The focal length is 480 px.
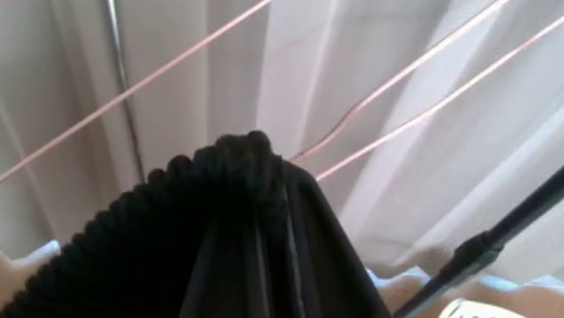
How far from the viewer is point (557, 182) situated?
402 mm

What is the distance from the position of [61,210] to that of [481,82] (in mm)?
838

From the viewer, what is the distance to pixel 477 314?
103.3 cm

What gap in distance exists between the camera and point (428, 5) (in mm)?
612

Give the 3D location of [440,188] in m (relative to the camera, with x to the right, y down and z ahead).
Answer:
(0.312, 0.061, 0.993)

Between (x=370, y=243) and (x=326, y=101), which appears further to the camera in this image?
(x=370, y=243)

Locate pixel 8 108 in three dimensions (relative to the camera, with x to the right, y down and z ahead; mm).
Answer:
(-446, -83, 751)

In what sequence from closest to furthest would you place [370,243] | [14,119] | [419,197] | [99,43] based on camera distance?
[99,43]
[14,119]
[419,197]
[370,243]

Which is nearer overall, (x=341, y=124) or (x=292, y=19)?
(x=292, y=19)

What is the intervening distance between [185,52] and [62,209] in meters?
0.53

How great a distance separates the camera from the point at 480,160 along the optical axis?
2.953 ft

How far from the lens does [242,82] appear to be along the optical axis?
717mm

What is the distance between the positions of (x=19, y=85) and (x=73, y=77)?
82mm

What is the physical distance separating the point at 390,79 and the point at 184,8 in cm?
30.6

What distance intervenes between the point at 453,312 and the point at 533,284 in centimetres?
58.0

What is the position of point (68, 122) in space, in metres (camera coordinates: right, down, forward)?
(-0.378, -0.066, 0.829)

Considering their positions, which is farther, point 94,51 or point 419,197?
point 419,197

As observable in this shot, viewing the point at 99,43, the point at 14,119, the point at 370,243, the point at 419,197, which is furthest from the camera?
the point at 370,243

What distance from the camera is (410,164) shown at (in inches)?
37.47

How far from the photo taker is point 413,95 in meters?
0.74

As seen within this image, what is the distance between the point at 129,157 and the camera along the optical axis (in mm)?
813

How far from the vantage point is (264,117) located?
78.0 centimetres

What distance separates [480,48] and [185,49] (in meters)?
0.41
